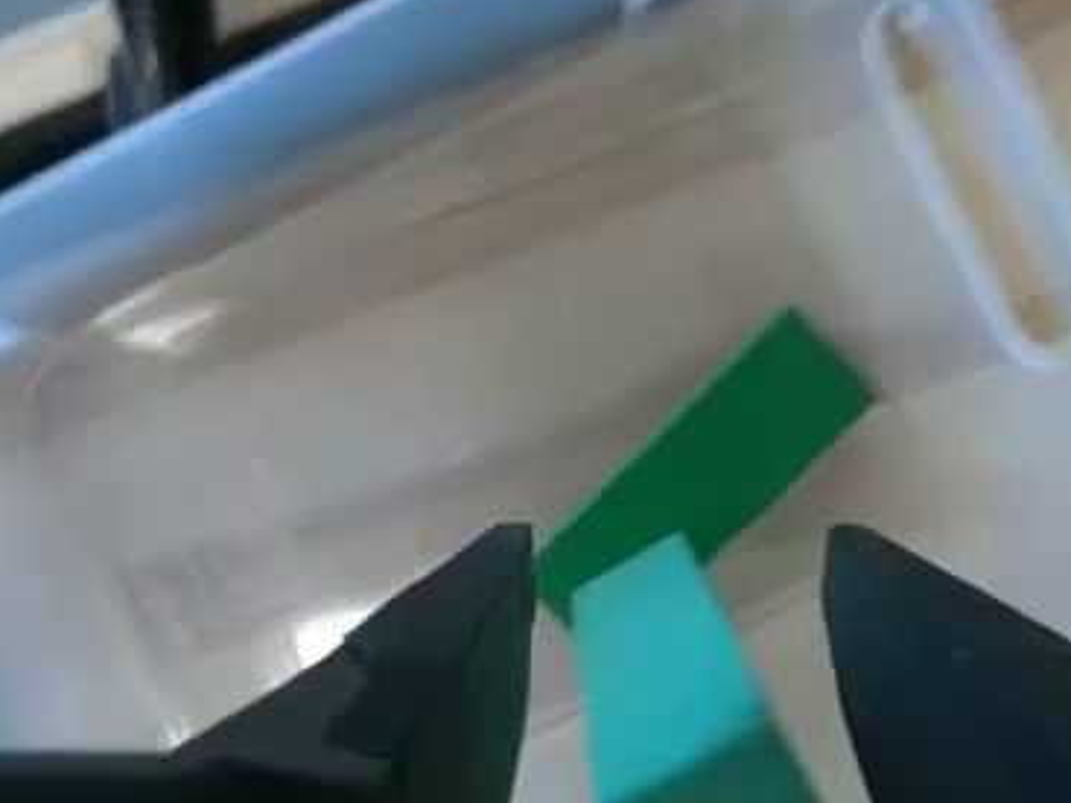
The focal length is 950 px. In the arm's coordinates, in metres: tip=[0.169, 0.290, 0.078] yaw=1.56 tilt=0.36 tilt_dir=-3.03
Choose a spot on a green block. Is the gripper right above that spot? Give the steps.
Green block: at (780, 404)
Going straight down, the gripper lands at: (679, 510)
Error right in the picture ≈ 0.021 m
Error up in the picture ≈ 0.020 m
Picture right, in the arm's axes = (cos(yaw), sin(yaw)) = (cos(1.56), sin(1.56)) = (0.011, 1.000)
Picture up, in the arm's axes = (-sin(yaw), cos(yaw)) = (-1.000, 0.011)
Move = error right × picture right + error up × picture up = 0.021 × (0.011, 1.000) + 0.020 × (-1.000, 0.011) = (-0.020, 0.021) m
Target = tip + move = (0.169, 0.290) + (-0.020, 0.021) = (0.149, 0.311) m
Length of the move = √((-0.020)² + 0.021²) = 0.029 m
Lined up (within 0.02 m)? 0.029 ≥ 0.02, so no
